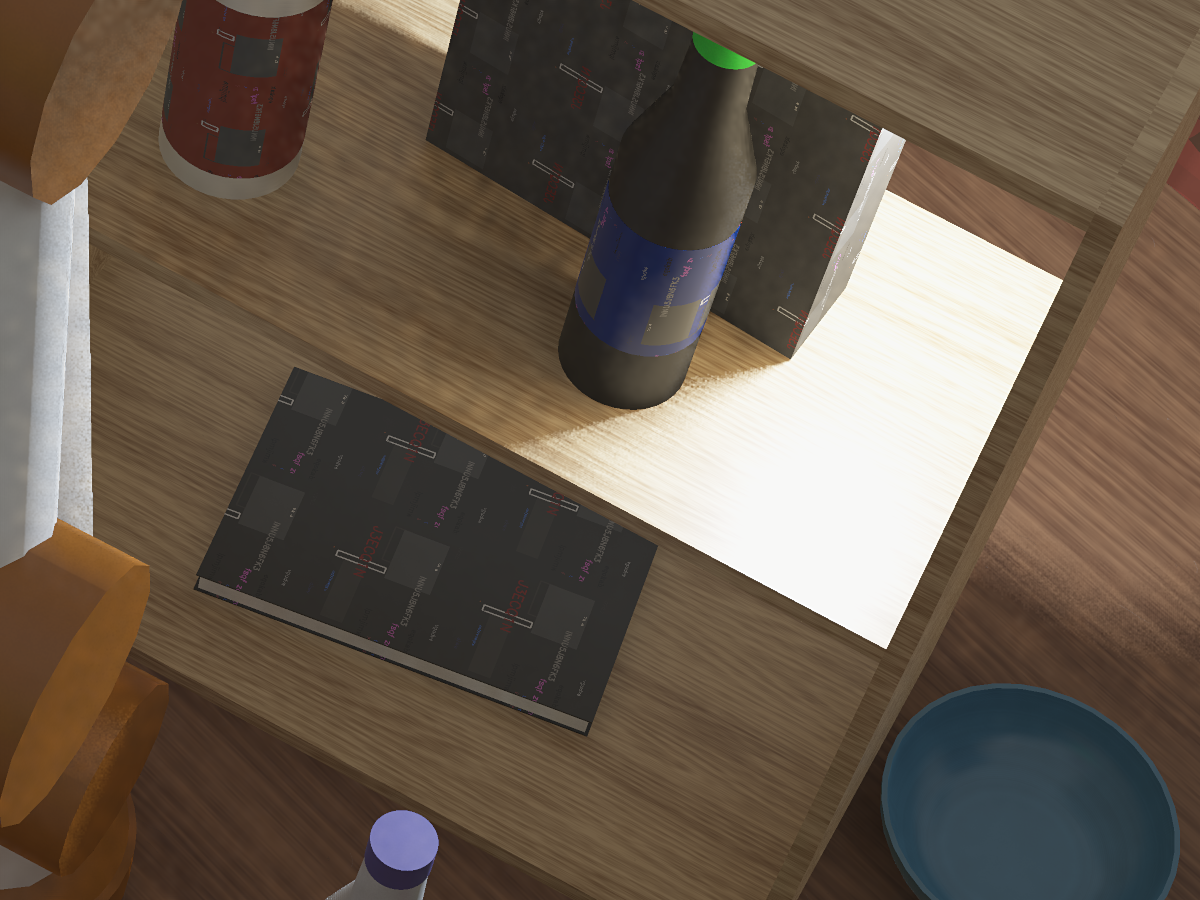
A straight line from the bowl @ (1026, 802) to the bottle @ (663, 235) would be 1.7 feet long.
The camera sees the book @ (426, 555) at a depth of 6.4 feet.
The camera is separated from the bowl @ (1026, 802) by 6.4 feet.
